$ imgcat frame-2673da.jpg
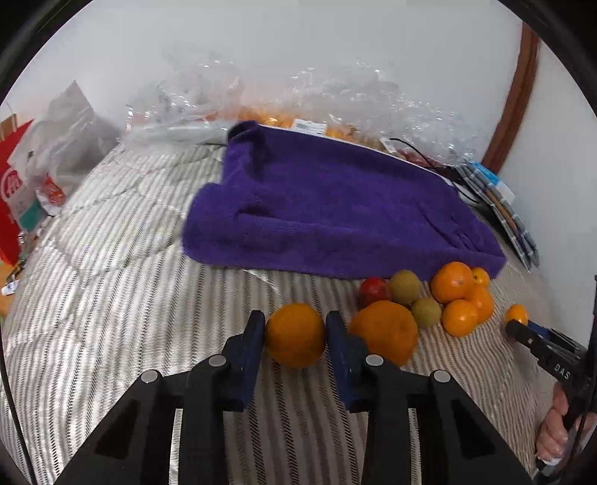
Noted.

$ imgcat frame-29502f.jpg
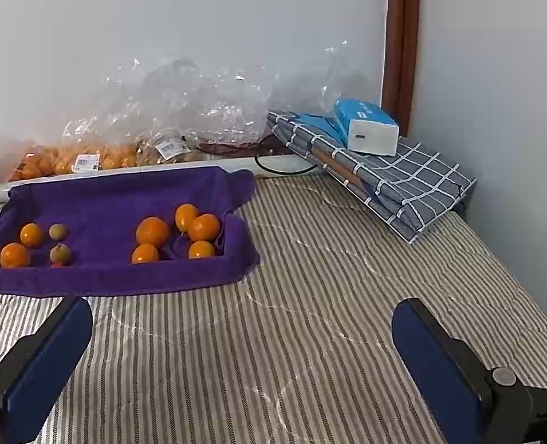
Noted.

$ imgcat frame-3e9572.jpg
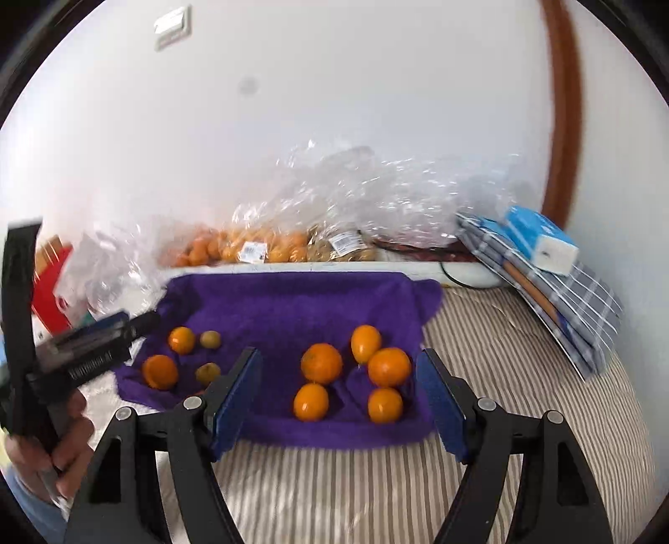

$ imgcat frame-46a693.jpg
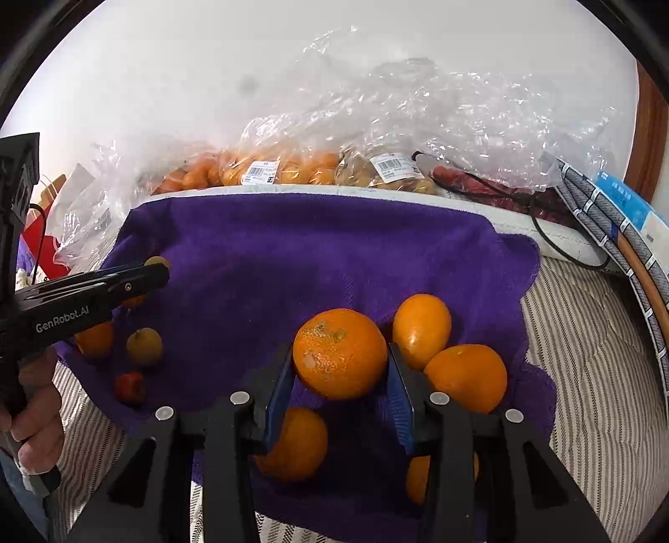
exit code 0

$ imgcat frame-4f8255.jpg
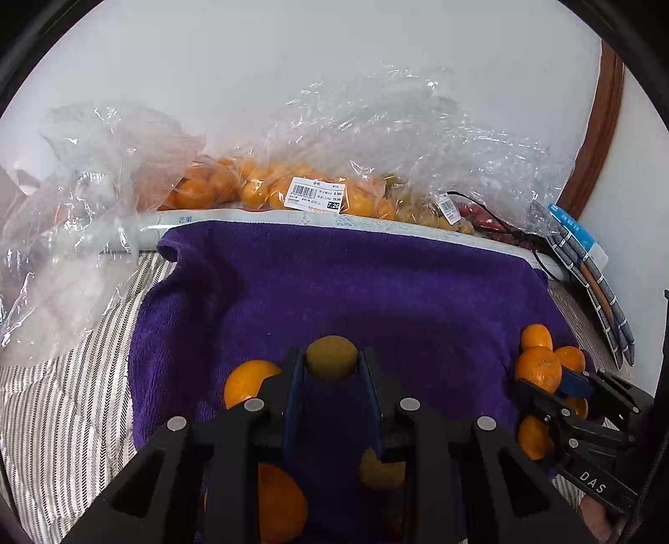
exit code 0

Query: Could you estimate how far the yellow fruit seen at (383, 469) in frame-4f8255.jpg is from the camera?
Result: 3.6 inches.
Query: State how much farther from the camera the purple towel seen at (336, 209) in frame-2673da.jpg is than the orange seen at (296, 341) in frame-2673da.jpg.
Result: 4.6 inches.
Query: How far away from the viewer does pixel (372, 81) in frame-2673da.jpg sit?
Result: 14.0 inches.
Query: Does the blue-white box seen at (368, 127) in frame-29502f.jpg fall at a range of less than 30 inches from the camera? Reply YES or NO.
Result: YES.
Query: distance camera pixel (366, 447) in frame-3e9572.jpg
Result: 7.5 inches.
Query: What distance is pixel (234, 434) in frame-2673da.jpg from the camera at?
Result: 3.3 inches.
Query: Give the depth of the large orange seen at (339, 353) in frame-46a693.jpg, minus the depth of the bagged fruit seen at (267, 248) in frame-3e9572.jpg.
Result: -12.3 inches.
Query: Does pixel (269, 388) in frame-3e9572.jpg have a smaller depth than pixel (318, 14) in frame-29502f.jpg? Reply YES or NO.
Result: YES.
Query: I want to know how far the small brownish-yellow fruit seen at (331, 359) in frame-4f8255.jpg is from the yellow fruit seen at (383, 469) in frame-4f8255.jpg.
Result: 2.3 inches.
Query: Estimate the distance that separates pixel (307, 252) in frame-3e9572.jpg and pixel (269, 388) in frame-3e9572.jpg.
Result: 9.0 inches.
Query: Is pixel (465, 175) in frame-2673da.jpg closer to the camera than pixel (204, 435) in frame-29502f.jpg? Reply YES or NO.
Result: NO.
